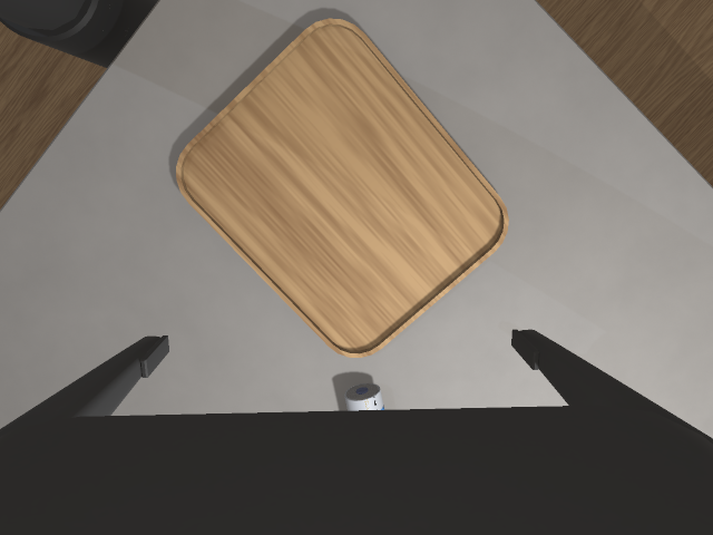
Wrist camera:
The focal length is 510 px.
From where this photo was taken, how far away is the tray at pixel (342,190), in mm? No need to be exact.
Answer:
438 millimetres.
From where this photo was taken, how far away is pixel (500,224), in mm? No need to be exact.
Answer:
449 millimetres.
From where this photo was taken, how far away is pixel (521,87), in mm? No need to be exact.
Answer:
428 millimetres.
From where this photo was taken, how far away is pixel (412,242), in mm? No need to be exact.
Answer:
450 millimetres.
